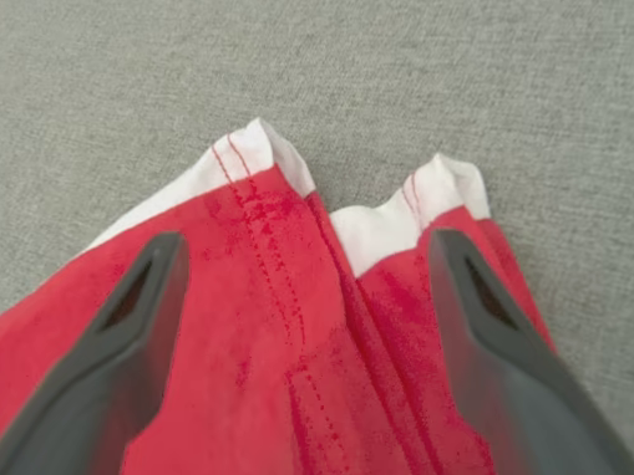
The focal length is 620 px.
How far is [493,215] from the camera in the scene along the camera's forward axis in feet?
0.511

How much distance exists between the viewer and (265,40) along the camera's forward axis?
0.216 metres

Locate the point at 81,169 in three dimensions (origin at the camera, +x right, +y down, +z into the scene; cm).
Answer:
(-9.0, -2.6, 23.0)

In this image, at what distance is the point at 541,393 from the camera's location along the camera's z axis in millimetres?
76

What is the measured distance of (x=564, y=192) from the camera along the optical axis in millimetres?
150

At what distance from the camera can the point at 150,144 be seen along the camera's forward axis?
0.718 feet

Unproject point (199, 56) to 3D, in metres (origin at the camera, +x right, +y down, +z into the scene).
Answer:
(-0.044, -0.069, 0.228)

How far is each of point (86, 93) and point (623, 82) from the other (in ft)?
0.646

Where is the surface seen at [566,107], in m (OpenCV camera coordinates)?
(0.063, -0.033, 0.158)

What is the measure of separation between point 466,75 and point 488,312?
10.3 centimetres

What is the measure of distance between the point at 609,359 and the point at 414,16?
0.379 feet

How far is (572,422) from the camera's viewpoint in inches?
2.87

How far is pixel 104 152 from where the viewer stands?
0.228 metres

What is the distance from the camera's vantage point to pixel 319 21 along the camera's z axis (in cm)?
20.9

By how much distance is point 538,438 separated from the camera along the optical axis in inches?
2.86

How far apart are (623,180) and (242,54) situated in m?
0.133

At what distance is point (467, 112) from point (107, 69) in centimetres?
15.5

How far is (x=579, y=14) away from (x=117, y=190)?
0.515 feet
